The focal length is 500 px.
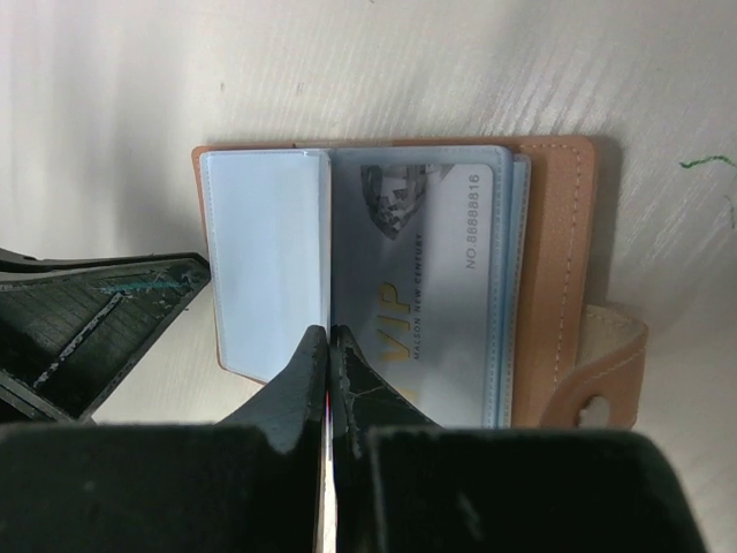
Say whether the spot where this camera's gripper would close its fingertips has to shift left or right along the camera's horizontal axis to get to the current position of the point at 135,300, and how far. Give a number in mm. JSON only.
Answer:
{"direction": "left", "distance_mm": 85}

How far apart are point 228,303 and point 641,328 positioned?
0.501 feet

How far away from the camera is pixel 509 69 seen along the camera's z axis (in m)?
0.134

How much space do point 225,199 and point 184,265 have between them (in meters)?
0.034

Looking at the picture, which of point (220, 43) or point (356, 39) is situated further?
point (220, 43)

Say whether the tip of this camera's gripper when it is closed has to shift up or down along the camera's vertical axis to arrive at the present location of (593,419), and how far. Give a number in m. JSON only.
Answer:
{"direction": "down", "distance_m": 0.019}

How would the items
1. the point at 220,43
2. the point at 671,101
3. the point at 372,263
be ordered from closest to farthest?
1. the point at 671,101
2. the point at 372,263
3. the point at 220,43

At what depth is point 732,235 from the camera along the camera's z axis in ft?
0.376

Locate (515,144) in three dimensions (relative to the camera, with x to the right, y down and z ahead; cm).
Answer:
(3.9, -3.5, 13.4)

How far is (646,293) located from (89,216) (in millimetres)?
290

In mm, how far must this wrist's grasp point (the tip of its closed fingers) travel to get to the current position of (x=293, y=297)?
44

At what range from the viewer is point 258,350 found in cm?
20.8

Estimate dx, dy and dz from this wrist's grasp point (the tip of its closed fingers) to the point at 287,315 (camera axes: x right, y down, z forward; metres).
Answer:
(-0.020, -0.002, 0.044)

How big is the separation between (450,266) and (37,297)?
16.1cm

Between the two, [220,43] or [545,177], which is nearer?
[545,177]

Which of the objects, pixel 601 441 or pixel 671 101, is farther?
pixel 671 101

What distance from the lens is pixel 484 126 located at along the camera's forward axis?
0.464ft

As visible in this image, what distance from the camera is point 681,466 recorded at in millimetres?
131

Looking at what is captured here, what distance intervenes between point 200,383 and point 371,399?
189mm

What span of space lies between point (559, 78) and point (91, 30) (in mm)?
238

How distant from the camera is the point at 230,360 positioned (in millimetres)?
219

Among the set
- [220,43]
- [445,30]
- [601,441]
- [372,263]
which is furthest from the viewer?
[220,43]

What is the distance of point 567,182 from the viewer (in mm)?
129

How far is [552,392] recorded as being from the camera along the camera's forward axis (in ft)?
0.466

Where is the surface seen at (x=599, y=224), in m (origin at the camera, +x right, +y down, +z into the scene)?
(0.058, -0.013, 0.130)

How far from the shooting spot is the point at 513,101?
0.135 meters

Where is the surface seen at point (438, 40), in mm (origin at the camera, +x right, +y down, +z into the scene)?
(20, -67, 144)
